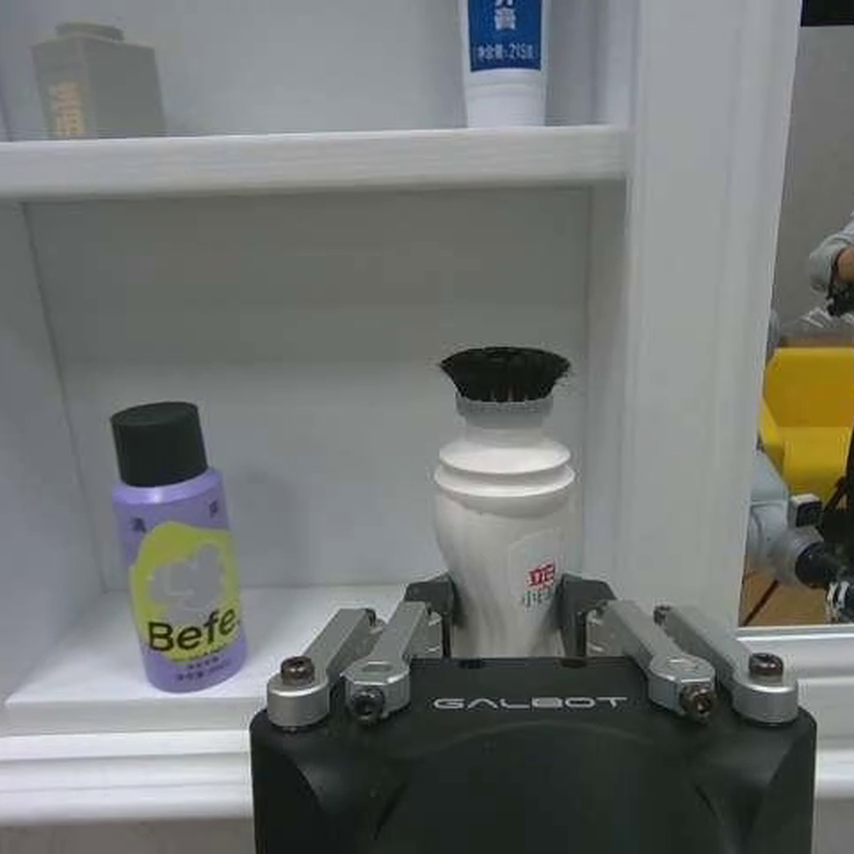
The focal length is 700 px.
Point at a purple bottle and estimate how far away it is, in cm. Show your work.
Position in the image: (169, 502)
Opposite edges: (152, 405), (202, 687)
Span in pixels = √((202 - 152)² + (687 - 405)²) = 286 px
Real span ≈ 12.3 cm
Distance from the camera = focal length · real span / span in pixels = 700 · 12.3 / 286 = 30.1 cm
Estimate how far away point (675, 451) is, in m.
0.240
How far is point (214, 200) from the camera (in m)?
0.328
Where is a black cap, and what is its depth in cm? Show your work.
Position in the image: (157, 436)
Opposite edges: (152, 404), (166, 485)
Span in pixels = √((166 - 152)² + (485 - 404)²) = 82 px
Real span ≈ 3.5 cm
Distance from the camera = focal length · real span / span in pixels = 700 · 3.5 / 82 = 29.9 cm
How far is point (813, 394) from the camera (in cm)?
211.0
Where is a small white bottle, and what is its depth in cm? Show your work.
Position in the image: (500, 31)
Opposite edges: (463, 64), (547, 64)
Span in pixels = 547 - 463 = 84 px
Real span ≈ 3.2 cm
Distance from the camera = focal length · real span / span in pixels = 700 · 3.2 / 84 = 26.7 cm
